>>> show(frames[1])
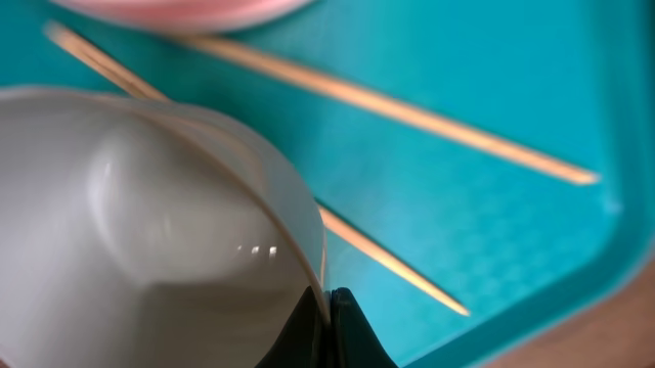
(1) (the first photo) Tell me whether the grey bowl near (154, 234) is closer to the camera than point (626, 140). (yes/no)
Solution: Yes
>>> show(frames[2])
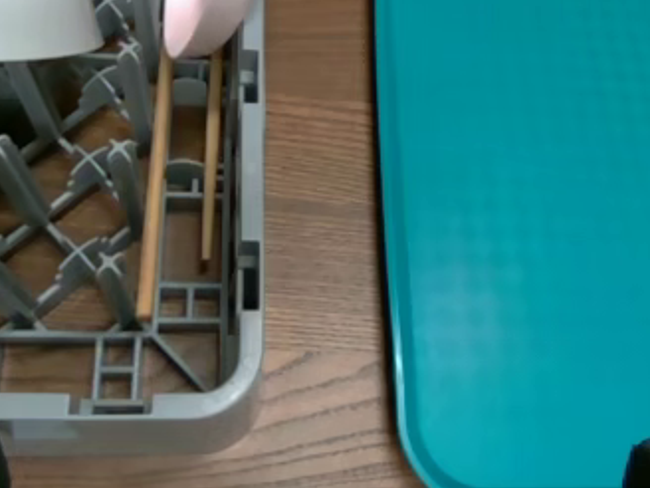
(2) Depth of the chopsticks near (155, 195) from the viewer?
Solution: 12.9 inches
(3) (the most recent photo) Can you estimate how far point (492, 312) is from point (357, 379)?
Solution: 3.5 inches
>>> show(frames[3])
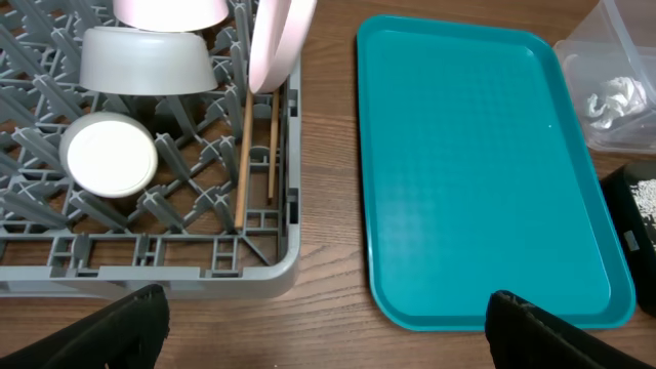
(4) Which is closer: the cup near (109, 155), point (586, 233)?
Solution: The cup near (109, 155)
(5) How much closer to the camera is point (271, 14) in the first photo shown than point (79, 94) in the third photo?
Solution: 8.3 inches
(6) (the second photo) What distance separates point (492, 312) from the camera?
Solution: 14.7 inches
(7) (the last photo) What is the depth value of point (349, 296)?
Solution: 13.2 inches
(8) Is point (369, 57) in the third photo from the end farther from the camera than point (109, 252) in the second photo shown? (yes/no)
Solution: No
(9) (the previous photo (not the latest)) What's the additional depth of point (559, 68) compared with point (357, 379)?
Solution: 3.9 inches
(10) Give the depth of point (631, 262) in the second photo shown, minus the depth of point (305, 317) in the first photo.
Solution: 12.8 inches
